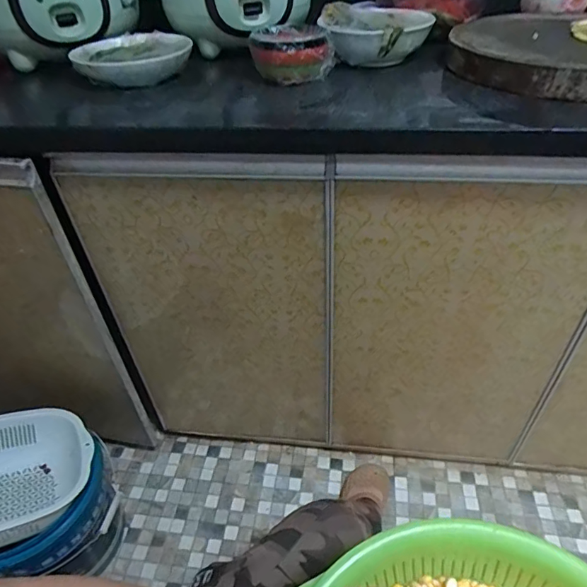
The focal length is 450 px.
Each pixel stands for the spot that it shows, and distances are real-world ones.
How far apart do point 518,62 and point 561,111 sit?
0.081m

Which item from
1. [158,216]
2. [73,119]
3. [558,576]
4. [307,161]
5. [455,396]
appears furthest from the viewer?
[455,396]

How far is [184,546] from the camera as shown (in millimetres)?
955

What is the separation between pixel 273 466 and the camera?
1072 mm

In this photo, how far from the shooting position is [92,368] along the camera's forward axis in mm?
984

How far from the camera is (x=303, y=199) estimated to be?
0.624 meters

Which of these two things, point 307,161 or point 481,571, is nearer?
point 481,571

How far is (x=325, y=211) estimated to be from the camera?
632 millimetres

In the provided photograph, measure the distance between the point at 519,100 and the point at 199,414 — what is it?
0.901 metres

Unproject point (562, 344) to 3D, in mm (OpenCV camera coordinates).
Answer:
(444, 83, 738)

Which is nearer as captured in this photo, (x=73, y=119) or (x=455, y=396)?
(x=73, y=119)

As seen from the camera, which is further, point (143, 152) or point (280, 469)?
point (280, 469)

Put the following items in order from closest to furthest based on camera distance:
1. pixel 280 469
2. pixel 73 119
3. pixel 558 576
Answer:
1. pixel 558 576
2. pixel 73 119
3. pixel 280 469

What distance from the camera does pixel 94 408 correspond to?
1.090m

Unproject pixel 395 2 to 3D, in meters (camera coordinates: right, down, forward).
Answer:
(0.178, -0.508, 0.784)

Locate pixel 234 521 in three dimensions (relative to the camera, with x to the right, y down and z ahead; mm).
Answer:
(-129, 497, 982)

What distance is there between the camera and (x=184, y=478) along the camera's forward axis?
3.505 ft

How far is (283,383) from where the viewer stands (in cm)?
94.2

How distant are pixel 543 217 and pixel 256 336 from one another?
497 millimetres

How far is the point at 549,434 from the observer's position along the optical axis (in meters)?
0.919

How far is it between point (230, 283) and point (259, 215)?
153mm

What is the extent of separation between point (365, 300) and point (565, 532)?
0.675 metres

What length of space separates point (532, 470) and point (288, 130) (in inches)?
36.96
